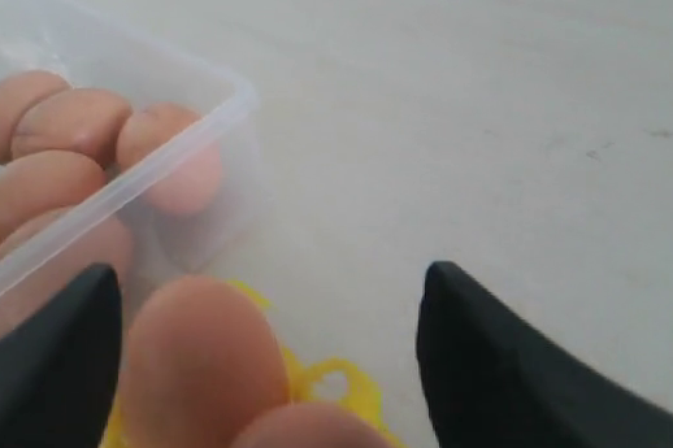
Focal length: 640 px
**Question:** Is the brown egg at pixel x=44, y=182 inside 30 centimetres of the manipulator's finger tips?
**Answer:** Yes

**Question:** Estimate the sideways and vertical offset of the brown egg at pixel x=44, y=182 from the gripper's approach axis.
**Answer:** Left: 8.9 centimetres / down: 3.5 centimetres

